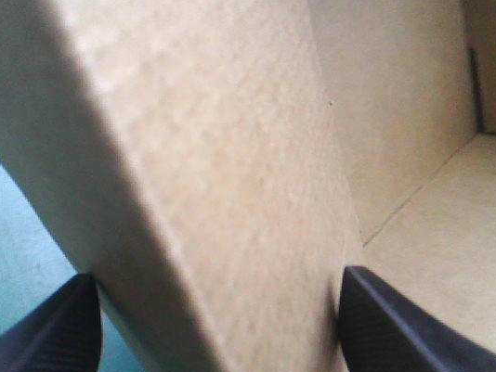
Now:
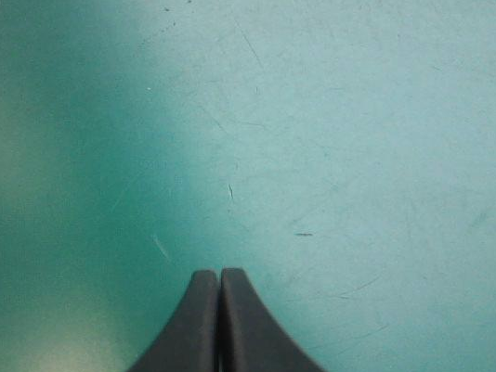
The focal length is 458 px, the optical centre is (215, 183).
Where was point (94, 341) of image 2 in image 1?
out of view
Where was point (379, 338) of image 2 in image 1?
out of view
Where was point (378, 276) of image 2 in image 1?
out of view
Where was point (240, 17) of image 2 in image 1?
out of view
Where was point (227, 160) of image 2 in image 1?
out of view
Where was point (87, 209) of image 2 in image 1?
out of view
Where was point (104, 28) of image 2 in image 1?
out of view
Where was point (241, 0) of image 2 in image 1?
out of view
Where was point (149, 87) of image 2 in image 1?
out of view
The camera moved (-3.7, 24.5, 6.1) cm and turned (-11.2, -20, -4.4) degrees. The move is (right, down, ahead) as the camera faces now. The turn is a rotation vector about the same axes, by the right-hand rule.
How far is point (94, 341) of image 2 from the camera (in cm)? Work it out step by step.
In image 1: out of view, so can't triangulate
Depth by eye ≈ 27.2 cm
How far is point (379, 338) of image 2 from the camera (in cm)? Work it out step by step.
In image 1: out of view, so can't triangulate
Depth by eye ≈ 25.8 cm
